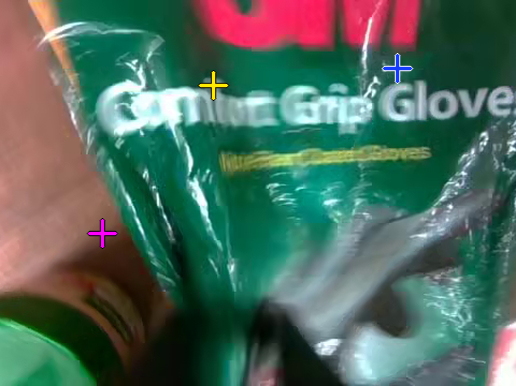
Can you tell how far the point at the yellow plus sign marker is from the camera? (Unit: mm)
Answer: 168
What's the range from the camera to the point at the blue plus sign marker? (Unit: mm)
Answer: 187
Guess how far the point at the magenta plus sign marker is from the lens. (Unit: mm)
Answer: 167
